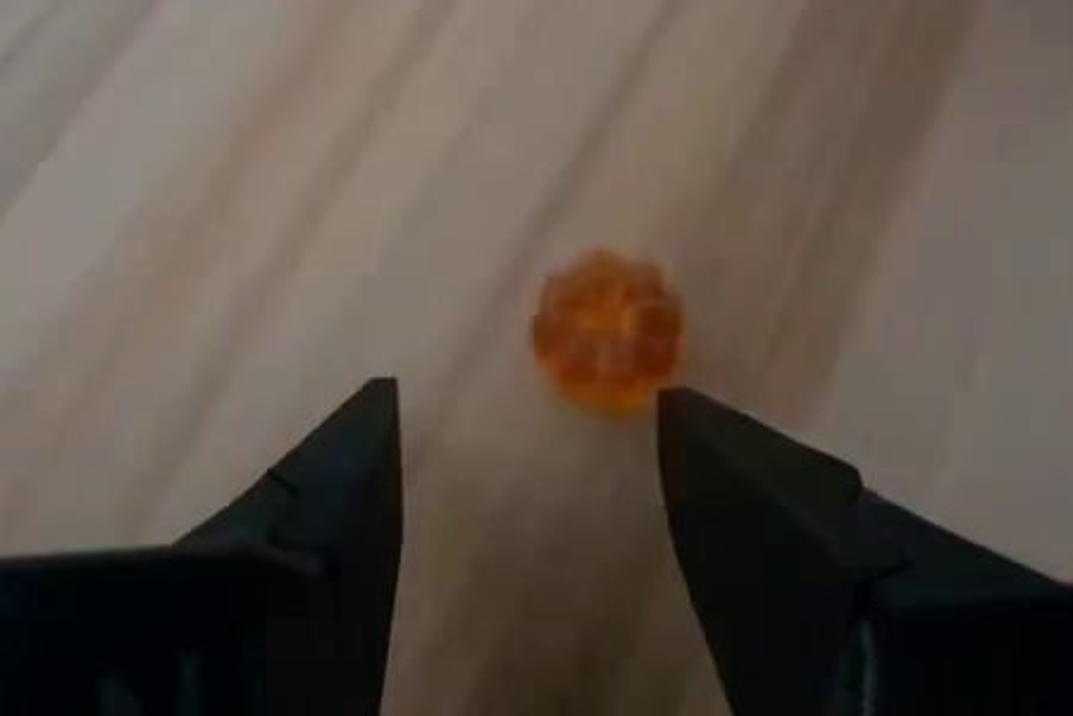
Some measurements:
Question: What width must the gripper clear to close on the orange Halloween decoration (inches)?
Answer: 0.9

Question: Tell me the distance from the camera to the orange Halloween decoration. [inches]
Answer: 4.8

